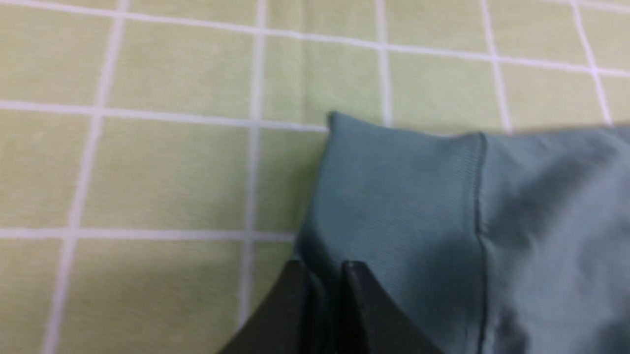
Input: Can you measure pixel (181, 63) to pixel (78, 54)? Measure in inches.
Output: Around 1.3 in, point to point.
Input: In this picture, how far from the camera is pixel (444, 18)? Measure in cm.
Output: About 18.5 cm.
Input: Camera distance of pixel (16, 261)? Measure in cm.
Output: About 11.9 cm.
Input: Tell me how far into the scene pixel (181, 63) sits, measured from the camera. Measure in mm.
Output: Approximately 153 mm.
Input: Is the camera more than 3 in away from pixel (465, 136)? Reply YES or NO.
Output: YES
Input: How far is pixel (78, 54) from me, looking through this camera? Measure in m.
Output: The camera is 0.146 m from pixel (78, 54).
